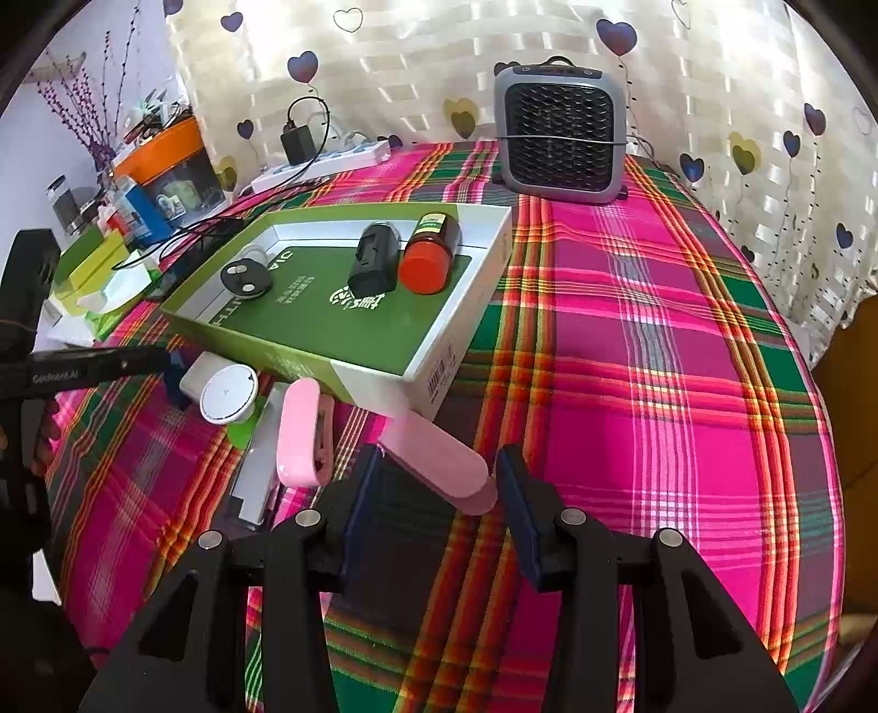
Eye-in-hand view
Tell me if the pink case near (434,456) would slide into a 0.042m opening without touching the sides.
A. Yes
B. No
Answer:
A
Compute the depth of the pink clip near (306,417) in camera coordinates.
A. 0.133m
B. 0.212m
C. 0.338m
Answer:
A
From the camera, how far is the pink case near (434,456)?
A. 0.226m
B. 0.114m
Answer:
B
